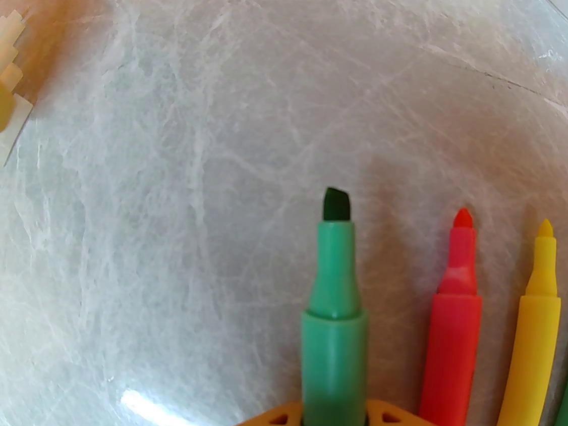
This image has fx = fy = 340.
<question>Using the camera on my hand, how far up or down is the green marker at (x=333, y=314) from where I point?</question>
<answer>up: 0.039 metres</answer>
